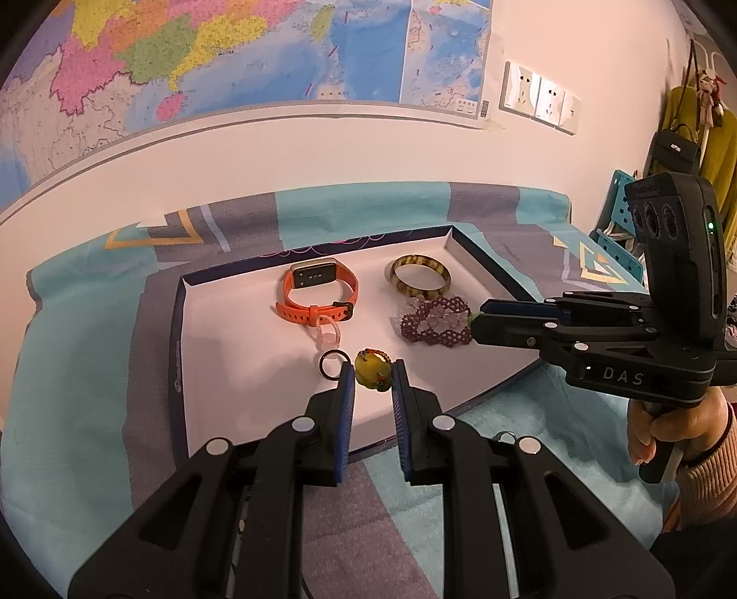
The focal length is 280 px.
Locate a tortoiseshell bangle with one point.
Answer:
(420, 277)

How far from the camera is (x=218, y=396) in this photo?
0.171 metres

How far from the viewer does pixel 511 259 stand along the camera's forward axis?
333mm

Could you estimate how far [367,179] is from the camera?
0.360 meters

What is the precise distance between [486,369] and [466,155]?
33.6cm

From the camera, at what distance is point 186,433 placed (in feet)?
0.428

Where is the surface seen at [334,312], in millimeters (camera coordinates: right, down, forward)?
(-29, 12, 223)

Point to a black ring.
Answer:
(330, 364)

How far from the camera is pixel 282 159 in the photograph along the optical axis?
301 millimetres

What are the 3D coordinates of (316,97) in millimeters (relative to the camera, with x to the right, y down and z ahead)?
(-63, -231, 263)

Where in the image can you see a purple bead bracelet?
(435, 323)

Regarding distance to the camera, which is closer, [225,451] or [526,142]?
[225,451]

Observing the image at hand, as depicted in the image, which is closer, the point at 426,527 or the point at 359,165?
the point at 426,527

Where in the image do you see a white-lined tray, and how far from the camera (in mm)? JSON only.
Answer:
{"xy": [221, 350], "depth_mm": 199}

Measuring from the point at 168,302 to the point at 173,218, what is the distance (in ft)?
0.380

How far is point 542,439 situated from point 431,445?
15.8 cm

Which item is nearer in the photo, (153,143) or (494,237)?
(153,143)

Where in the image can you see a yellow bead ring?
[372, 370]

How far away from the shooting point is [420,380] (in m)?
0.201

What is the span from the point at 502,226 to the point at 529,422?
0.318m

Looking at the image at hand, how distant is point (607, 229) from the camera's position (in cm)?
65.7

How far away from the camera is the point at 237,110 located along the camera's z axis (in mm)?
239

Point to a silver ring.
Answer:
[505,437]
